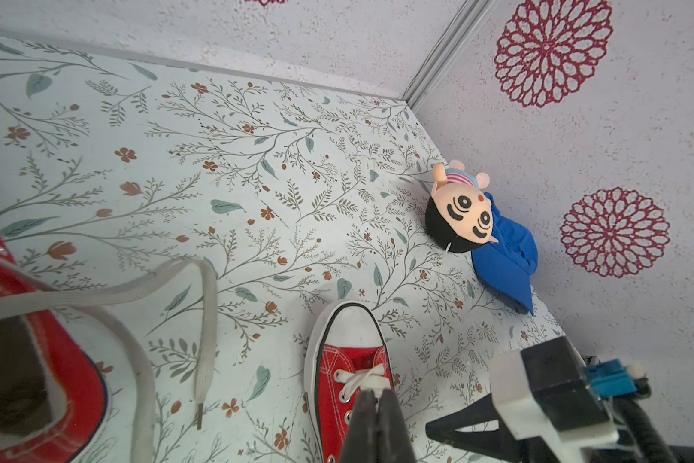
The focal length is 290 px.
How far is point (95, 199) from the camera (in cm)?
25.1
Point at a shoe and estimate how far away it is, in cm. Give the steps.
Pixel: (347, 359)
Endpoints: (307, 399), (392, 383)
Apparent size = sqrt((392 - 307)^2 + (399 - 383)^2) = 86 px
True size: about 8.1 cm
Depth = focal length * true size / apparent size = 290 * 8.1 / 86 = 27.3 cm
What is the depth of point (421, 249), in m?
0.468
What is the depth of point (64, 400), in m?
0.151
